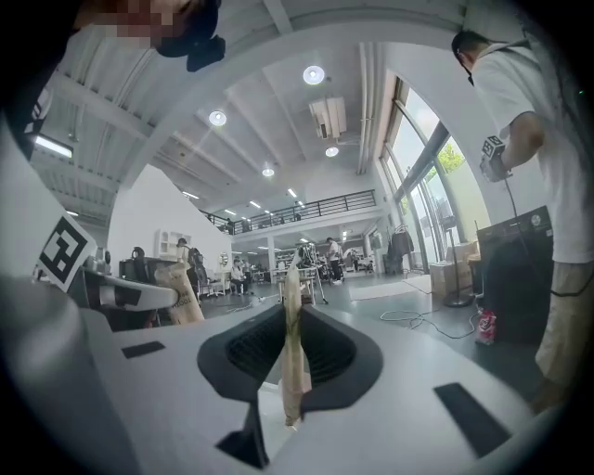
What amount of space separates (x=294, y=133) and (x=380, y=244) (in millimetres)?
5439

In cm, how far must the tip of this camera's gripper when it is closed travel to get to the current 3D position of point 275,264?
643.4

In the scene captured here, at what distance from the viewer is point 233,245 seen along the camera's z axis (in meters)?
7.347

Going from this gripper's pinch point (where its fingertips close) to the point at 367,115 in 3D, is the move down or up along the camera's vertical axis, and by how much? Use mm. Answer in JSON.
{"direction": "up", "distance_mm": 3522}

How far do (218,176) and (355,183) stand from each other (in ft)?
22.169

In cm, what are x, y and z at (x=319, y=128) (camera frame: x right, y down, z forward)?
(77.0, -346.7, 382.6)

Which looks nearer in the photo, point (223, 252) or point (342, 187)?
point (223, 252)

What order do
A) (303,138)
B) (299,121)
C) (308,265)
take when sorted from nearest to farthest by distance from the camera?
1. (308,265)
2. (299,121)
3. (303,138)

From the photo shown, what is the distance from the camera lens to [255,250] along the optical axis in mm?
7043

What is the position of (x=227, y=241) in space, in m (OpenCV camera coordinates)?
(-2.781, 0.216, 5.430)

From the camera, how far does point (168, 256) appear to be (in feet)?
9.188

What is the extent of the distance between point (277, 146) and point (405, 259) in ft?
21.450

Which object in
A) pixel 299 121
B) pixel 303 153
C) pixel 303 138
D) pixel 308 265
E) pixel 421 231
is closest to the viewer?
pixel 308 265

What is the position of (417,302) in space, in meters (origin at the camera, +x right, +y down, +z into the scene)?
(1.768, 0.970, 1.553)

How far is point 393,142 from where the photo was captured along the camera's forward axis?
10.856 feet

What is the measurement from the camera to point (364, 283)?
3644mm

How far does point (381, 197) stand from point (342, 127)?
2875 mm

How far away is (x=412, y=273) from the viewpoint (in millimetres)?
3411

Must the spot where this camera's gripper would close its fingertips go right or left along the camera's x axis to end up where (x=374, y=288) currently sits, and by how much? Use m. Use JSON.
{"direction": "right", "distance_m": 1.831}

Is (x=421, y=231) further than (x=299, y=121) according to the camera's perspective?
No

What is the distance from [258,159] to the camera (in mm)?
5989

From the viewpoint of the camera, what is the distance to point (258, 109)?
374.9 centimetres

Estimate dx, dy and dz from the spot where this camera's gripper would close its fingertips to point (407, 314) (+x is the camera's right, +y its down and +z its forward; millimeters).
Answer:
(1387, 916, 1216)

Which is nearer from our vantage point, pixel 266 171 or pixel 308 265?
pixel 308 265

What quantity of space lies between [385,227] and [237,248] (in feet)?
23.789

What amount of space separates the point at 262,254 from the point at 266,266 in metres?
0.665

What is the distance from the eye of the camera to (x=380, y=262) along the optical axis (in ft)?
16.078
